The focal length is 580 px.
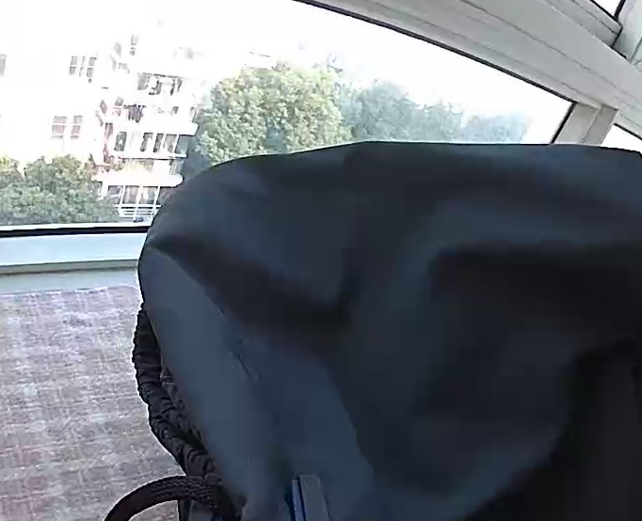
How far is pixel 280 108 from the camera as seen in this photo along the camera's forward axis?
1.972 ft

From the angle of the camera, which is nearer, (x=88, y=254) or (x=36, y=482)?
(x=36, y=482)

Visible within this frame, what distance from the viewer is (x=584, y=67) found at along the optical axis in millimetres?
695

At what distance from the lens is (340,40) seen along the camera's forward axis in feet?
1.91

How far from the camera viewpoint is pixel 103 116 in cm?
50.0

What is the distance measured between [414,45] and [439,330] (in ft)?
1.77

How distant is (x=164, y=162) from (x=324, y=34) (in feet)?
0.69

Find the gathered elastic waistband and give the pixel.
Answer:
(167, 400)

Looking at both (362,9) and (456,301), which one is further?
(362,9)

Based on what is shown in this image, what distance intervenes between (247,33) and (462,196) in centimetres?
40.4

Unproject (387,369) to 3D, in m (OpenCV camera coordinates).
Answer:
(0.019, 0.030, 0.159)

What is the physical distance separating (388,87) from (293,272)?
541 millimetres

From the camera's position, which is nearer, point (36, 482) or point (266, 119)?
point (36, 482)

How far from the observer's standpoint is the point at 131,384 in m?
0.43

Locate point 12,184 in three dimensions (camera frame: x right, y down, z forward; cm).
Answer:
(-28.4, -7.9, 48.5)

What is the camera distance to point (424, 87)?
0.68 metres

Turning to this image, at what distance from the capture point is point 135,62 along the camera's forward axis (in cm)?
48.5

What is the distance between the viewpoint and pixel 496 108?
30.30 inches
